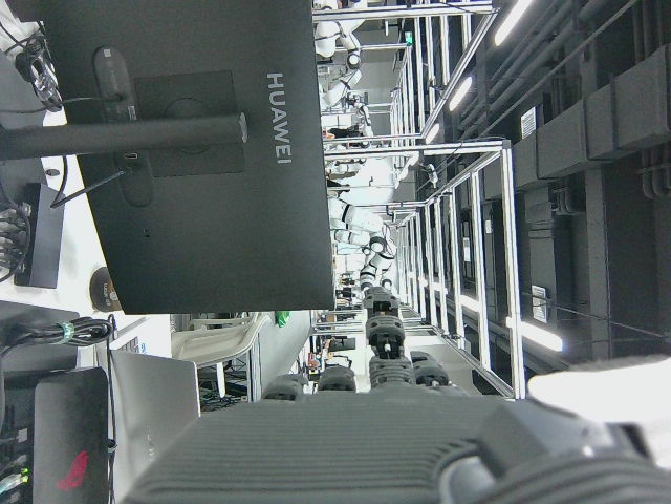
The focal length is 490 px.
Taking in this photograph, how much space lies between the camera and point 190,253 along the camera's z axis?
2.263ft

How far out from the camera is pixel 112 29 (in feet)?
1.880

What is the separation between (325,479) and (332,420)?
20mm

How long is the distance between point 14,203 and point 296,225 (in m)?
0.357

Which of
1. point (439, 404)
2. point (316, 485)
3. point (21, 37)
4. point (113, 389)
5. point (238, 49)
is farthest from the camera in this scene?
point (113, 389)

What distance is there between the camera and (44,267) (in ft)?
2.152

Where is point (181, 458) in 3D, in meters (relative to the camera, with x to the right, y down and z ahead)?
(-0.028, 0.037, 0.088)

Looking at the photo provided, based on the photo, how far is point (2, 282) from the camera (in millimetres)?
603

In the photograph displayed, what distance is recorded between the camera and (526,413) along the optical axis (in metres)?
0.074

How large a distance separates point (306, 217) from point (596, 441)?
1.953 feet

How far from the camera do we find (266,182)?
0.639 m

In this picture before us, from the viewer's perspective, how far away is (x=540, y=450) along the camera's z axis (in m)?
0.066

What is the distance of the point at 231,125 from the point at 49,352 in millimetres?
405

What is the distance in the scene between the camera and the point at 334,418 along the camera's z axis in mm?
100

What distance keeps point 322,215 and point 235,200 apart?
118mm

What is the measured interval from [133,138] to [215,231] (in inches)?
6.69

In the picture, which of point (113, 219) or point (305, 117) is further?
point (113, 219)

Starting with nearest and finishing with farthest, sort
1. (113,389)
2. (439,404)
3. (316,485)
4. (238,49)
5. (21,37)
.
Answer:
(316,485), (439,404), (238,49), (21,37), (113,389)

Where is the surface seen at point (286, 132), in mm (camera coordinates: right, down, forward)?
(-63, -154, 610)

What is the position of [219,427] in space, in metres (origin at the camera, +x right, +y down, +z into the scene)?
(-0.023, 0.034, 0.097)

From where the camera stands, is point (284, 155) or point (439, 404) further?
point (284, 155)

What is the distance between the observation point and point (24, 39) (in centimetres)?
65.7

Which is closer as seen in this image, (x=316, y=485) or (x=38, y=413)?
(x=316, y=485)
